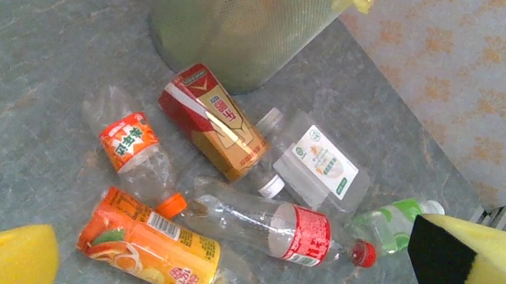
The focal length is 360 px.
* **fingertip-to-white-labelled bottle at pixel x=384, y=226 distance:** 42.5 centimeters.
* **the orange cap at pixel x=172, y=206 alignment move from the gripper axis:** 6.2 centimeters left, 18.8 centimeters down.
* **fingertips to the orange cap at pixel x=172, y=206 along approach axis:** 21.5 centimeters.
